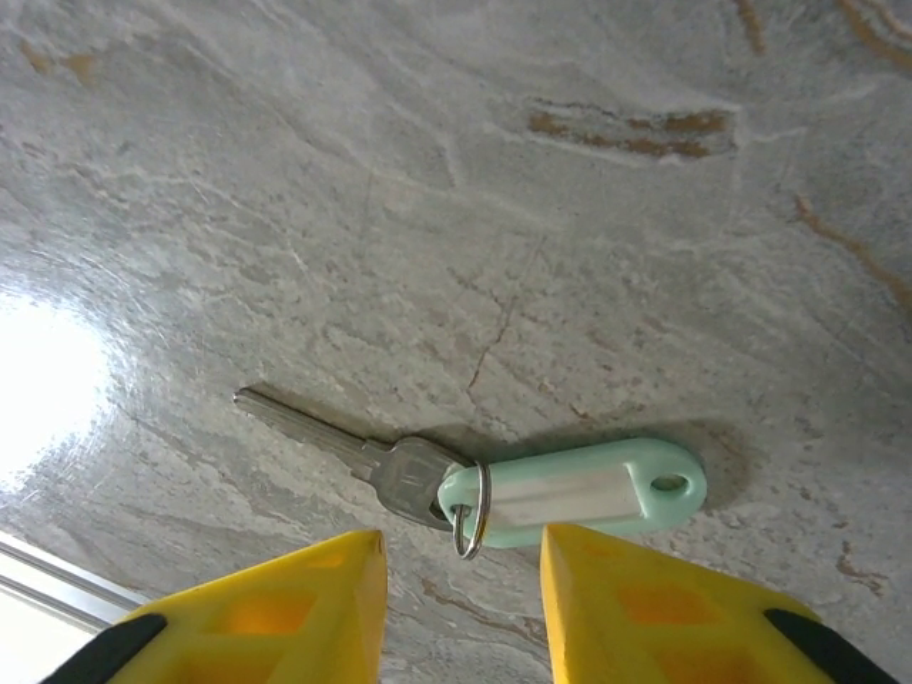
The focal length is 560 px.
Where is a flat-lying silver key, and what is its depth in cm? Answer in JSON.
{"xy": [403, 470], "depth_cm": 10.9}
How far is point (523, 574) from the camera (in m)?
0.124
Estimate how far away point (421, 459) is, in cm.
10.6
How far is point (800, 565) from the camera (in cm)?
10.1
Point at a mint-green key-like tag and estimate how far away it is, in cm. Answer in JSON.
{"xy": [629, 485], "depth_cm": 9.7}
